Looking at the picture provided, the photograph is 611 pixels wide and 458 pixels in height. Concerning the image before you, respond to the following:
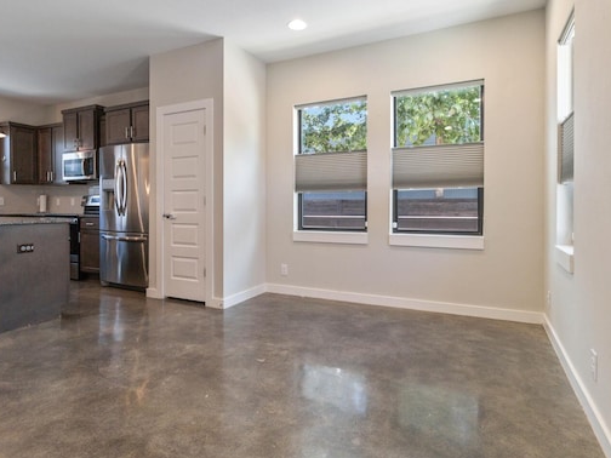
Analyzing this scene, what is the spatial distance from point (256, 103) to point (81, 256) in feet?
11.4

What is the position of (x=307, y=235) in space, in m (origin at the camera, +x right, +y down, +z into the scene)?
(0.02, 0.08, 4.43)

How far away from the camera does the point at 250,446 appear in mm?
1675

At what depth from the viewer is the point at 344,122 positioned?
14.2 ft

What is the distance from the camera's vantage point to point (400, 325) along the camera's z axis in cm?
341

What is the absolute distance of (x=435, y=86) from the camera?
3.77m

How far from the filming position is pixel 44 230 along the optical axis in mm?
3352

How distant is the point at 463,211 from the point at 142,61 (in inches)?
166

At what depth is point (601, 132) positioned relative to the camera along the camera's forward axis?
5.88ft

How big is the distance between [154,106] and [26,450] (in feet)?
12.0

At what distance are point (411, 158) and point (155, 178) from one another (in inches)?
117

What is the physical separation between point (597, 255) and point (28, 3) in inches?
182

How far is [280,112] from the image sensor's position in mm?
4513

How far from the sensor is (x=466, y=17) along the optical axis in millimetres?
3479

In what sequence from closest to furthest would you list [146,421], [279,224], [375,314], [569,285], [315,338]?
1. [146,421]
2. [569,285]
3. [315,338]
4. [375,314]
5. [279,224]

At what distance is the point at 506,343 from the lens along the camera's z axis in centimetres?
297

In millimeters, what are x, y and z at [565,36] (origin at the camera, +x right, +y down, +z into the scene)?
(1883, -1397, 2653)

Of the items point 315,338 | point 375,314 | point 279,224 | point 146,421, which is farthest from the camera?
point 279,224

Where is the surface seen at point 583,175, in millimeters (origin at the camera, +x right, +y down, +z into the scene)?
(1569, -307, 2090)

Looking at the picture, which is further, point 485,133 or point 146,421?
point 485,133

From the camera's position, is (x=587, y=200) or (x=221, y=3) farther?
(x=221, y=3)

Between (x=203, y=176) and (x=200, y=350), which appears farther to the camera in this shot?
(x=203, y=176)

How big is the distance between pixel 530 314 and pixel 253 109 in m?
3.66
